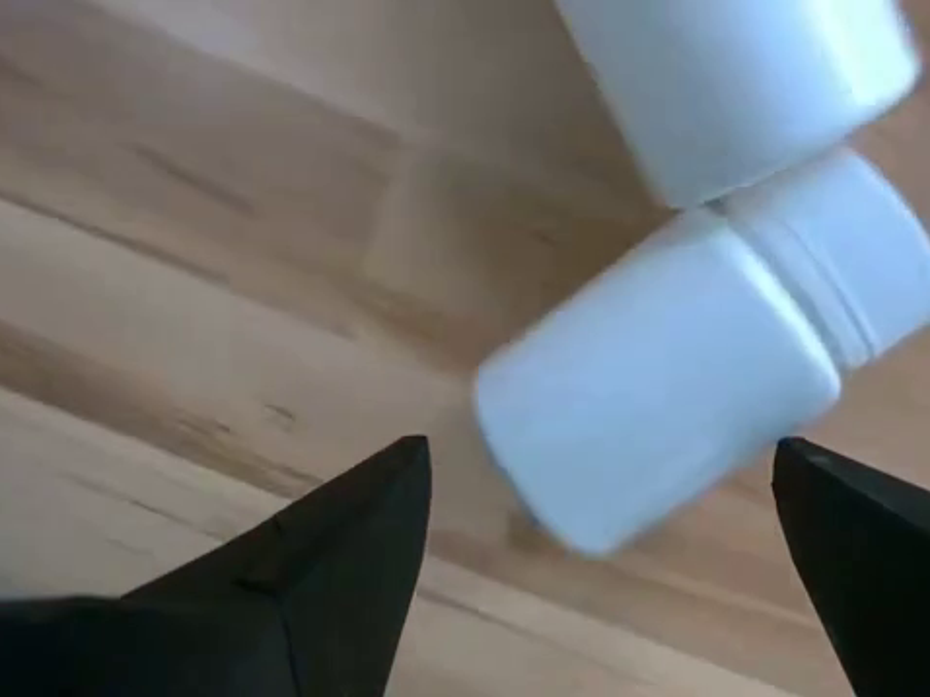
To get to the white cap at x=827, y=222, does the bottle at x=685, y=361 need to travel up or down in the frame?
up

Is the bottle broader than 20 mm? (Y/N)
Y

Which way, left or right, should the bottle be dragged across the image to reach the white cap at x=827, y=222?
right

